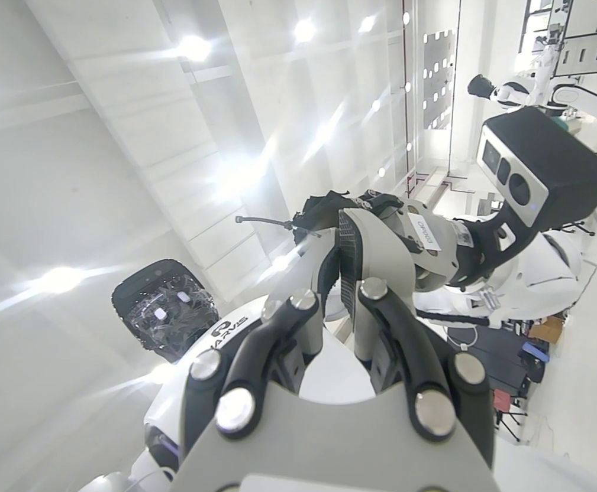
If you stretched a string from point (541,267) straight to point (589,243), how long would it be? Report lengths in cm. Around 396.1 centimetres.
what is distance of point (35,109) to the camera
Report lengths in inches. It's 151.3 inches away.
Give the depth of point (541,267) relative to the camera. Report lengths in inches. Approximately 8.6 inches.
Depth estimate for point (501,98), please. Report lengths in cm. Maybe 196.5 centimetres.
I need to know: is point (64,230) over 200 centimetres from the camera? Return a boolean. true
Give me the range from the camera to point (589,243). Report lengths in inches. Roughly 102.2 inches from the viewpoint.
